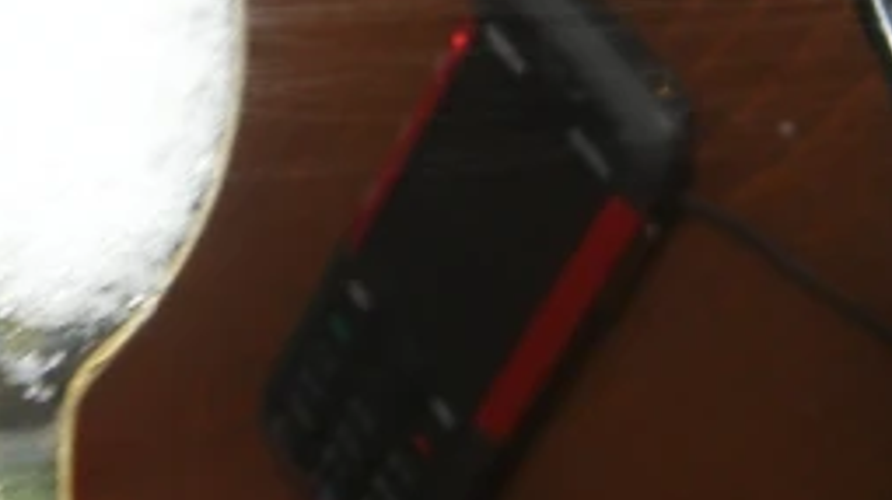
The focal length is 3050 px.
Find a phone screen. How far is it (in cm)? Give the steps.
Location: (480, 218)
Edges: (432, 372), (529, 61)
Size in the image = sqrt((529 - 432)**2 + (372 - 61)**2) = 326 px
Real size ~ 5.0 cm
Depth = focal length * real size / size in the image = 3050 * 5.0 / 326 = 46.8 cm
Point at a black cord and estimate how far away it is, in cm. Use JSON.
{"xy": [813, 281], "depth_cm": 44.1}
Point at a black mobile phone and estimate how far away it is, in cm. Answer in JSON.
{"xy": [473, 274], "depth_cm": 47.0}
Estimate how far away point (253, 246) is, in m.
0.510
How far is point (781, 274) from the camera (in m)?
0.445
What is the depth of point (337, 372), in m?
0.489
